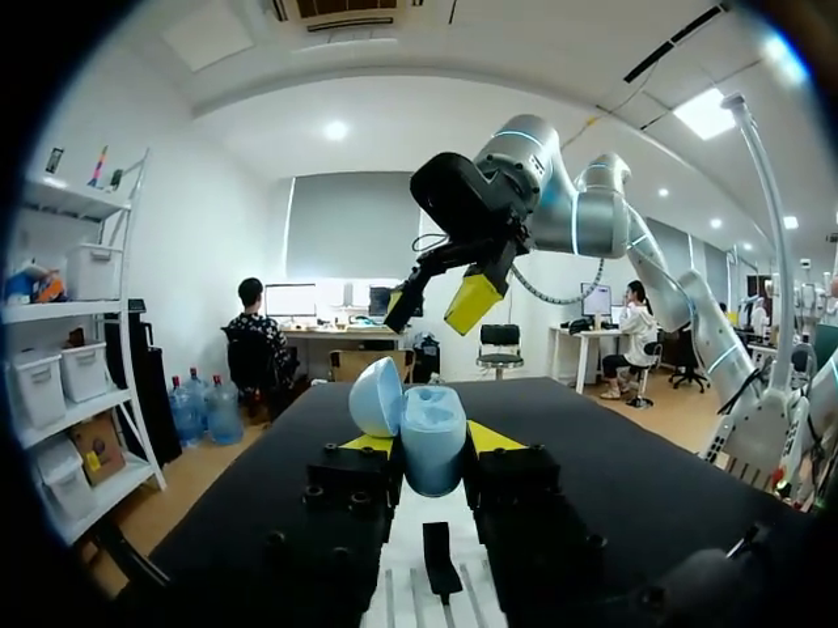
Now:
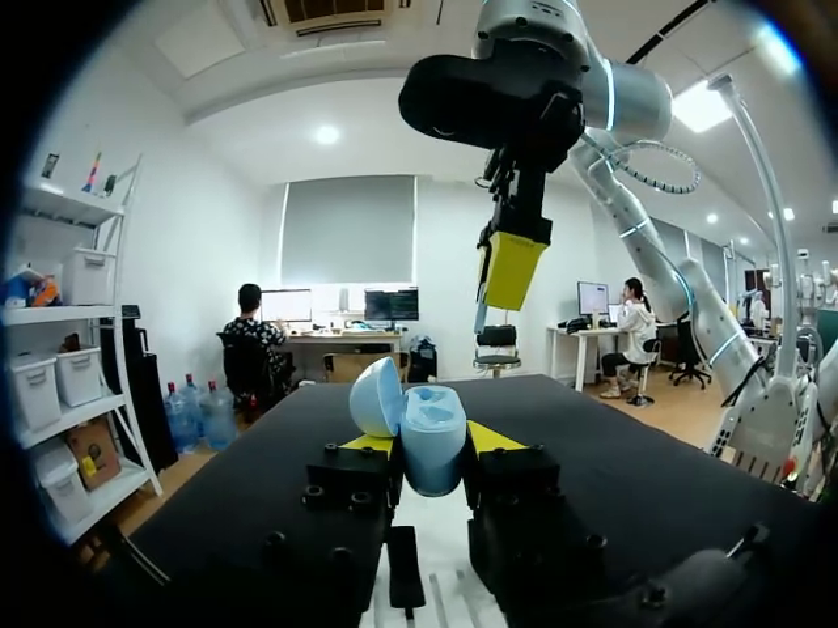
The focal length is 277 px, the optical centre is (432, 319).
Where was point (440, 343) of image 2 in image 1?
[444, 340]
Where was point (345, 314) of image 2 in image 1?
[349, 309]
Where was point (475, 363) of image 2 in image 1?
[478, 361]
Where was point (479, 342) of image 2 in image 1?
[483, 340]
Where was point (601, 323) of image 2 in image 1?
[603, 325]
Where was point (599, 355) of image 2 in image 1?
[600, 356]
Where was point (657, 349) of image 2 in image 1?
[658, 352]
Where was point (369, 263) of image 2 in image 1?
[375, 259]
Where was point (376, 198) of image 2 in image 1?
[382, 194]
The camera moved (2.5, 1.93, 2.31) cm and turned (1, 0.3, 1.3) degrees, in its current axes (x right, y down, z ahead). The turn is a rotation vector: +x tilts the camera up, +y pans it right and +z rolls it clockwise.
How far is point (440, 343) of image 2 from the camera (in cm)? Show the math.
Match in image 1: (444, 340)
Lens distortion: small
With the camera's turn undone = (444, 340) rotated by (-1, -0.3, -1.3) degrees = (443, 345)
Disparity in x = 443 - 440 = 3 px, too small to triangulate
Estimated depth ≈ 281.2 cm
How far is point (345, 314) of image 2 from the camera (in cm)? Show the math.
Match in image 1: (349, 309)
Lens distortion: small
With the camera's turn undone = (349, 309) rotated by (-1, -0.3, -1.3) degrees = (347, 316)
Disparity in x = 347 - 345 = 2 px, too small to triangulate
Estimated depth ≈ 271.2 cm
